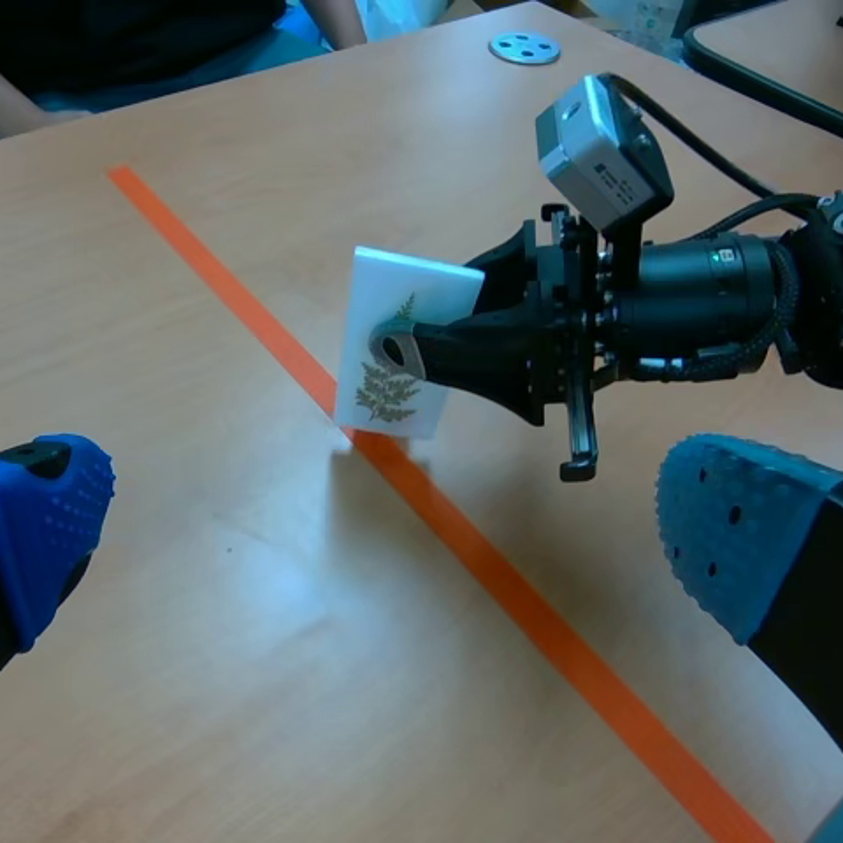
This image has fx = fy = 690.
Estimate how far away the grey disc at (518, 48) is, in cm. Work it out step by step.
True size ≈ 7.6 cm
Edge pixels: (490, 48), (559, 48)
Apparent size = 559 - 490 = 69 px
Depth = focal length * true size / apparent size = 690 * 7.6 / 69 = 76.0 cm
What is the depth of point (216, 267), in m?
0.48
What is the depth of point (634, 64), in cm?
73.4
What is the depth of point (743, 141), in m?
0.64
